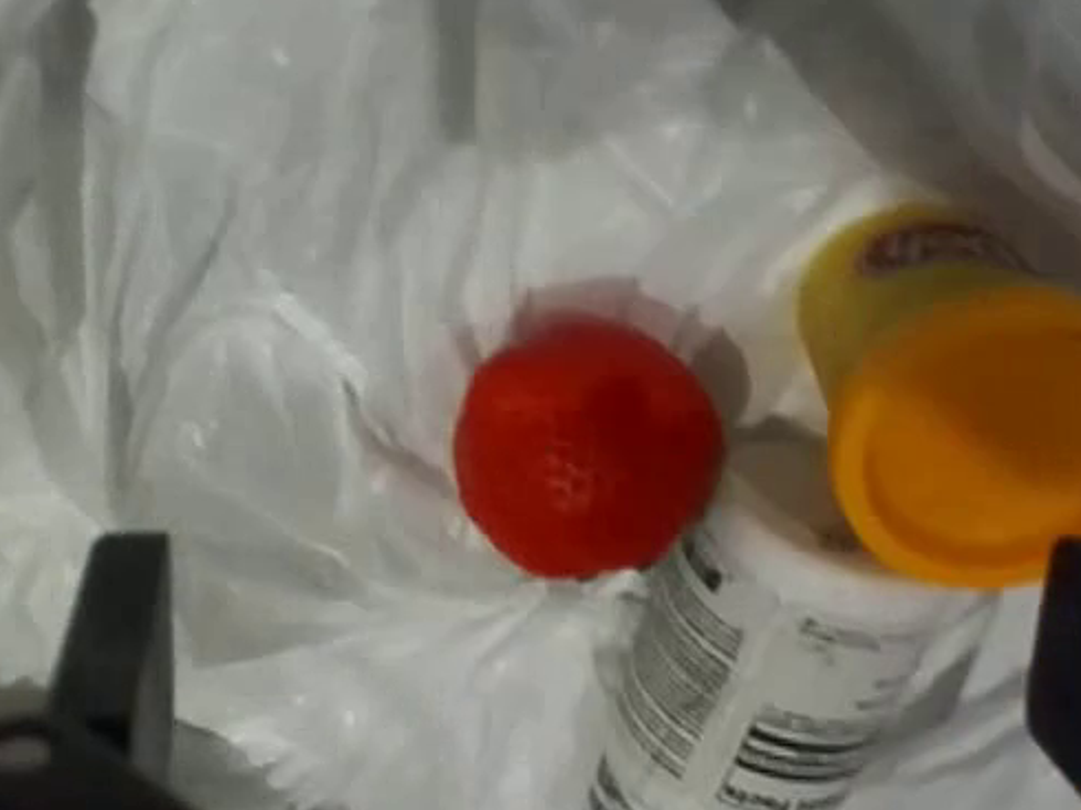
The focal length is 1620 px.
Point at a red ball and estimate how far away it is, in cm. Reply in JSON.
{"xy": [587, 427], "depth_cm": 26.6}
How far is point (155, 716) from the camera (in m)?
0.137
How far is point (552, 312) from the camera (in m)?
0.289
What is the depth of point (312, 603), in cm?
31.5
